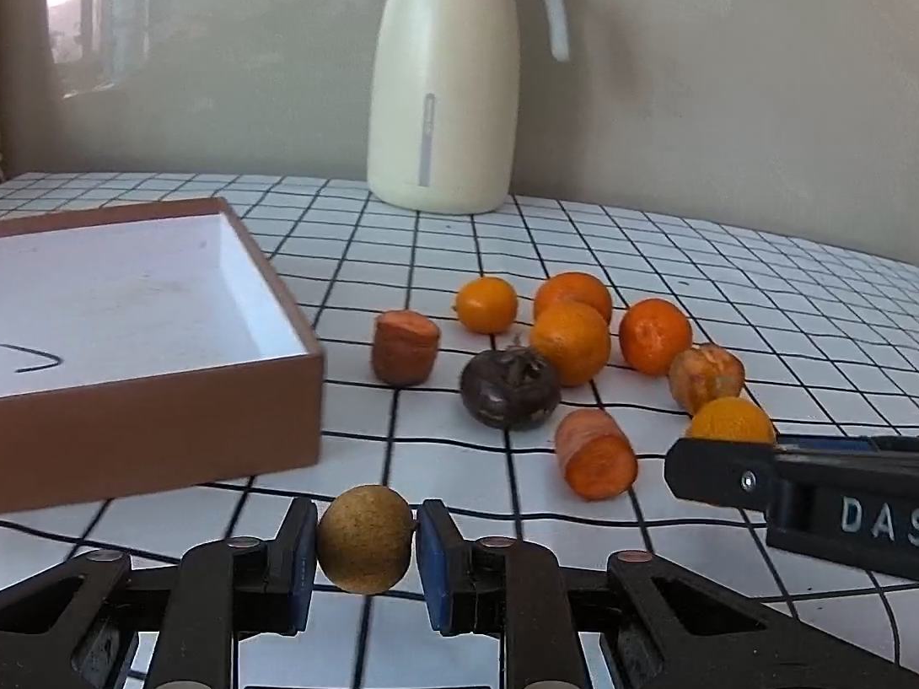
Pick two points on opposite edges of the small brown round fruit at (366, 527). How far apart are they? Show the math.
Real size ≈ 2.4 cm
Edges: (357, 594), (372, 484)
Size in pixels = sqrt((372 - 357)^2 + (594 - 484)^2) = 111 px
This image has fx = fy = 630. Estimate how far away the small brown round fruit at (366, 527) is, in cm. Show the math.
Depth = focal length * real size / size in pixels = 630 * 2.4 / 111 = 13.6 cm
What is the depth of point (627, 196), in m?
0.633
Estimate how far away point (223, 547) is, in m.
0.097
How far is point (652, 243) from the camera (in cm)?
51.0
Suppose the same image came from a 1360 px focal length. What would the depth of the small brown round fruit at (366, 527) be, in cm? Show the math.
Depth = focal length * real size / size in pixels = 1360 * 2.4 / 111 = 29.4 cm
